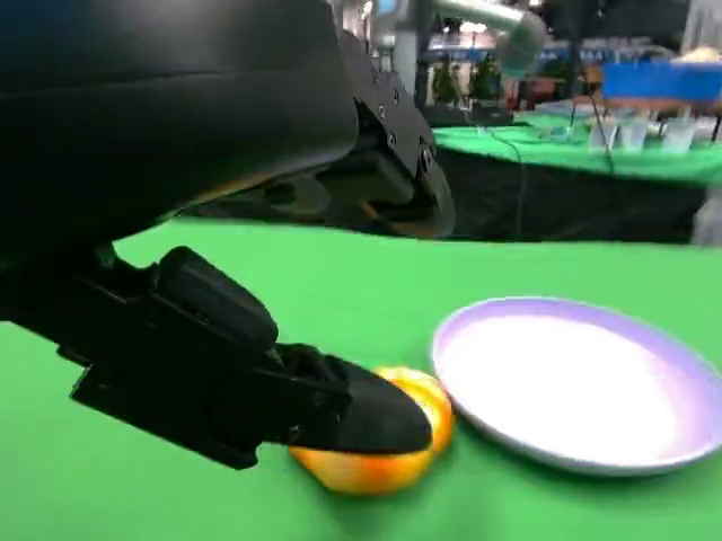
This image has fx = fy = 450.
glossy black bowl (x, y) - not visible
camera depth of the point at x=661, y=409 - 30.7 centimetres
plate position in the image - x=540, y=449
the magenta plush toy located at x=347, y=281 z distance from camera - not in the image
